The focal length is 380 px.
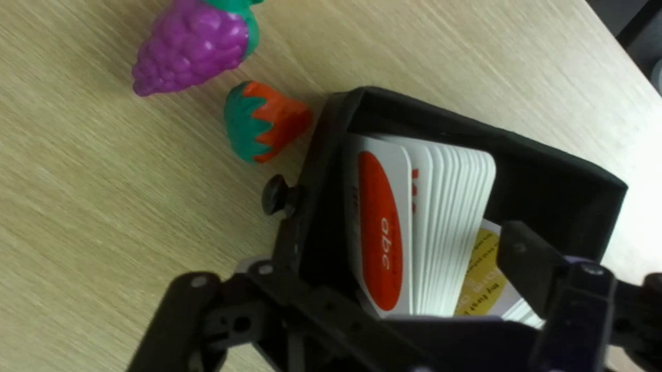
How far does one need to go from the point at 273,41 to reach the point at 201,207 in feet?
0.373

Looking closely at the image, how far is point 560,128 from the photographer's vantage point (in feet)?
0.891

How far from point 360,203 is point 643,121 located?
23.9 cm

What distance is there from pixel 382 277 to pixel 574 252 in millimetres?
130

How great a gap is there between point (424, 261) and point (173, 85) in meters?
0.156

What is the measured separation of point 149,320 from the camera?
0.255 m

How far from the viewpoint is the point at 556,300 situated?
95 mm

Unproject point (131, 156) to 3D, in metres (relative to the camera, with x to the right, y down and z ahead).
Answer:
(-0.121, -0.019, 0.231)

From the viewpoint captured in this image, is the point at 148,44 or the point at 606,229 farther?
the point at 606,229

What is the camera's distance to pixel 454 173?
152 mm

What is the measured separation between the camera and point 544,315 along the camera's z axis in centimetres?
12.9

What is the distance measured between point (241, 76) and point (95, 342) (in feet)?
0.655

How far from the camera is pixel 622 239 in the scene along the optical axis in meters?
0.300

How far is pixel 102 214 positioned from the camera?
0.773ft

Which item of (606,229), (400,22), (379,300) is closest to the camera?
(379,300)

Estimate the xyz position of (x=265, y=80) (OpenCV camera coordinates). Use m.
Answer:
(-0.040, -0.066, 0.233)

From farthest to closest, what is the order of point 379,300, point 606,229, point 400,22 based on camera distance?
point 400,22
point 606,229
point 379,300

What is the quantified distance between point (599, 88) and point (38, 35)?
0.358 m

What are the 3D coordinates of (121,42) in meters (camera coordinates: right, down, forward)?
(-0.119, -0.083, 0.217)

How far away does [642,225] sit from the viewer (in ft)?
0.985

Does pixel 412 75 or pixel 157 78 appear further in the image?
pixel 412 75

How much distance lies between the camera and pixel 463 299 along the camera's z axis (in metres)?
0.183

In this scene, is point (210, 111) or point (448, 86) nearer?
point (210, 111)
